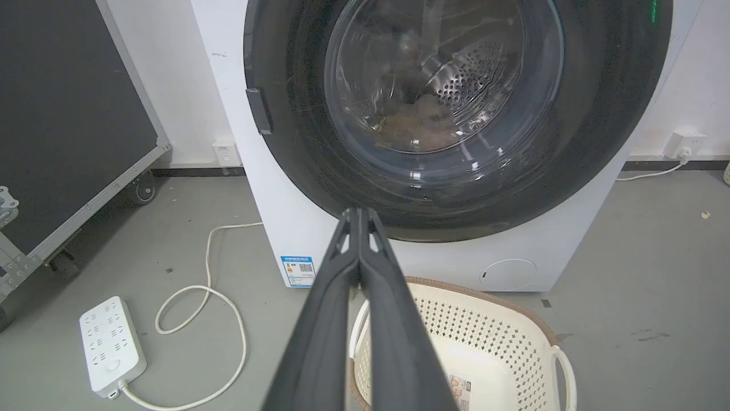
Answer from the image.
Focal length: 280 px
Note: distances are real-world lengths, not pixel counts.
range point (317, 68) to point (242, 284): 0.594 m
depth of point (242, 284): 0.728 m
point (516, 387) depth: 0.481 m
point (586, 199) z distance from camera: 0.458 m
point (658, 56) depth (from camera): 0.278 m
